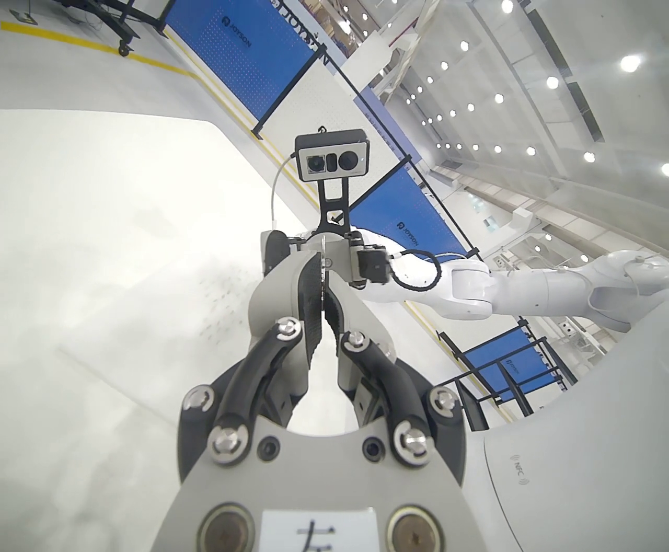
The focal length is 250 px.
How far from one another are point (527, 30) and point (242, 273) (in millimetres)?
6123

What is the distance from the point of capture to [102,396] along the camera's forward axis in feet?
0.616

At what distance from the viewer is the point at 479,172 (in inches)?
258.65

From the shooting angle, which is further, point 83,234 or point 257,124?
point 257,124

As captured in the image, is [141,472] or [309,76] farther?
[309,76]

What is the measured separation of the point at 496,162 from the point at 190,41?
283.83 inches

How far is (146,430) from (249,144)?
2841 millimetres

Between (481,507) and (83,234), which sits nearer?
(83,234)

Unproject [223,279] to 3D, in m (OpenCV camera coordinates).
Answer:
(-0.145, 0.005, 0.357)

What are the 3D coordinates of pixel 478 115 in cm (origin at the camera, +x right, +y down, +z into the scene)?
(369.0, -386.9, 576.8)

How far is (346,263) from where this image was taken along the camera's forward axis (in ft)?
0.730

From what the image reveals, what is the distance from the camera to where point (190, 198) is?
1.301 ft

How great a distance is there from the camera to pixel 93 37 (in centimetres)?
148.1

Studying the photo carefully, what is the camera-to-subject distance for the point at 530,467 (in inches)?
11.93

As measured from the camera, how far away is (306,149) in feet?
0.709

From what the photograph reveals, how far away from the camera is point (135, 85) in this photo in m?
1.565

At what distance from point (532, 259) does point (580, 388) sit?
6.398m

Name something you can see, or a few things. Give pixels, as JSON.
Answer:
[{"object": "thin silver key", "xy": [323, 251]}]
